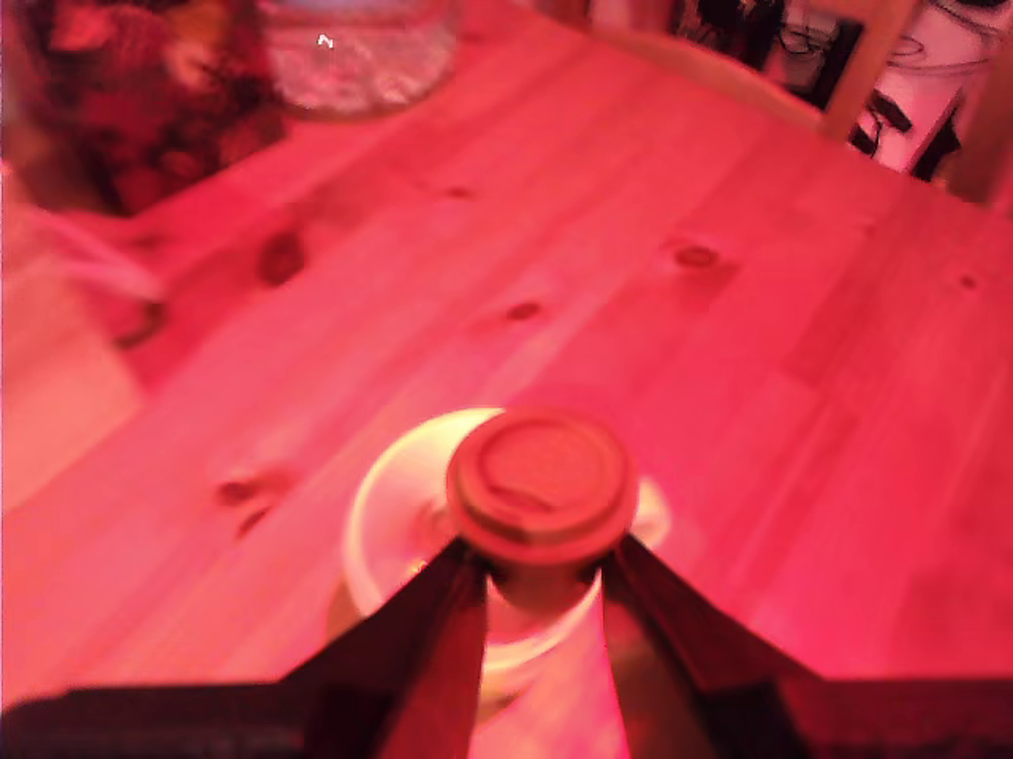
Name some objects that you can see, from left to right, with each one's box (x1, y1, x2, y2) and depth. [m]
red patterned bag: [5, 0, 283, 212]; 0.372 m
clear glass bowl: [343, 408, 671, 700]; 0.249 m
black cable: [779, 24, 833, 55]; 1.186 m
black cable: [888, 57, 992, 76]; 1.301 m

